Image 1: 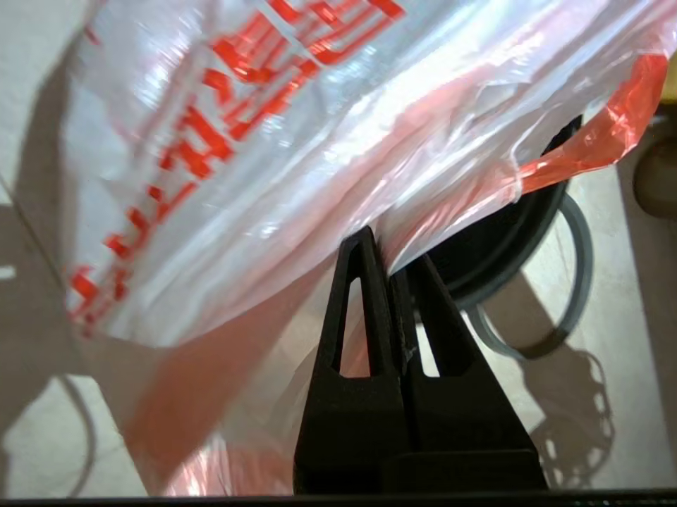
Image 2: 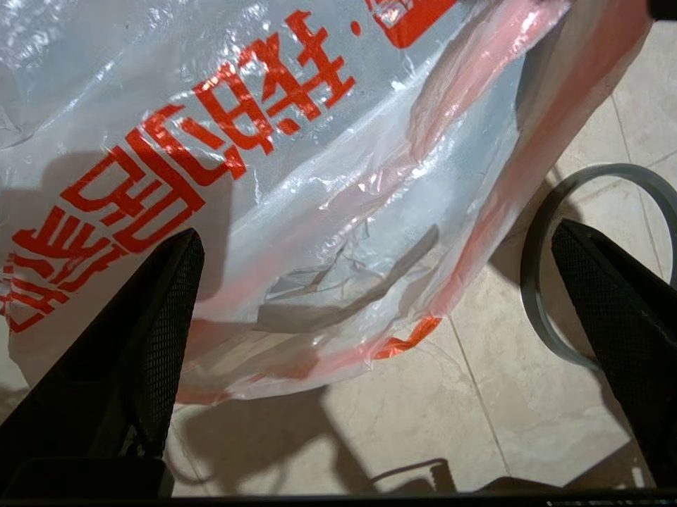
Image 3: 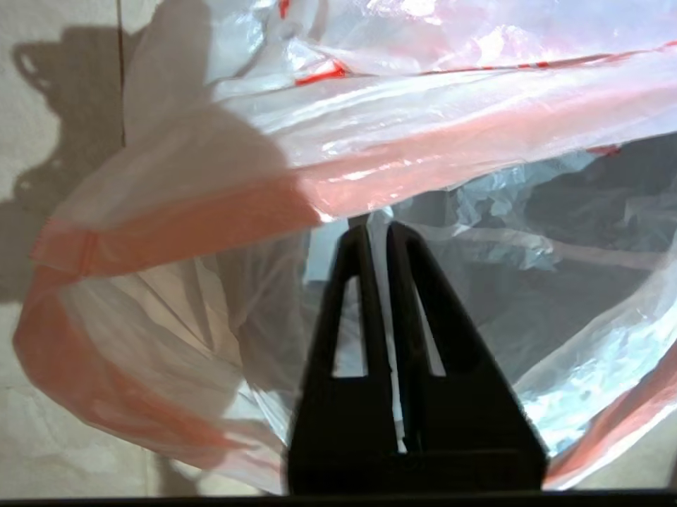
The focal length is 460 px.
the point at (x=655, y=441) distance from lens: 694 millimeters
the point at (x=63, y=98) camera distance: 361 millimeters
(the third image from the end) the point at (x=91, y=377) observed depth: 409 millimeters
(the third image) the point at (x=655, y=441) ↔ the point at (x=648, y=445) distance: 13 millimeters
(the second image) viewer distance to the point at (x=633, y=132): 567 millimeters
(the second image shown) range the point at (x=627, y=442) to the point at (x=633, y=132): 404 millimeters
